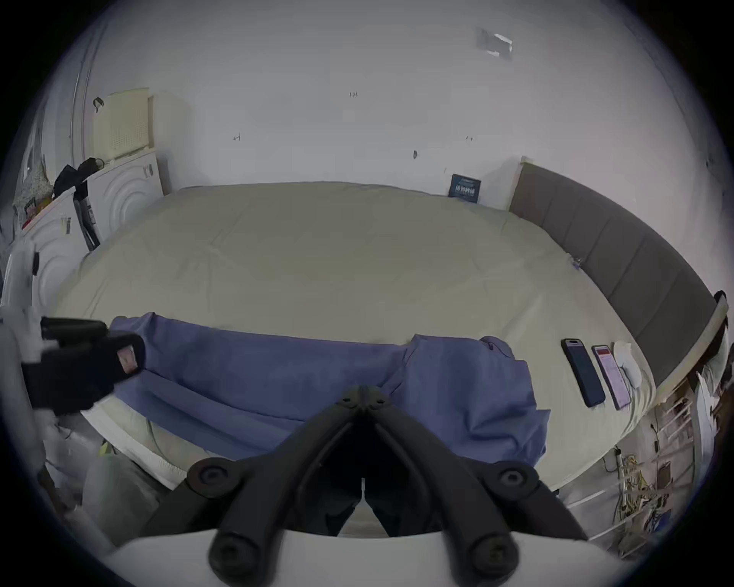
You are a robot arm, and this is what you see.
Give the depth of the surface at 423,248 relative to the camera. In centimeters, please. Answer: 49.0
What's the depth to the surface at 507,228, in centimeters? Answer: 69.3
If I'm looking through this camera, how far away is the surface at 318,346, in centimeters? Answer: 24.9
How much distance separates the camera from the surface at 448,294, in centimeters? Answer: 37.5
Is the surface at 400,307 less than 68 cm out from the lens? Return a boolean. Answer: true
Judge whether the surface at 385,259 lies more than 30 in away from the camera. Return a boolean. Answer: false
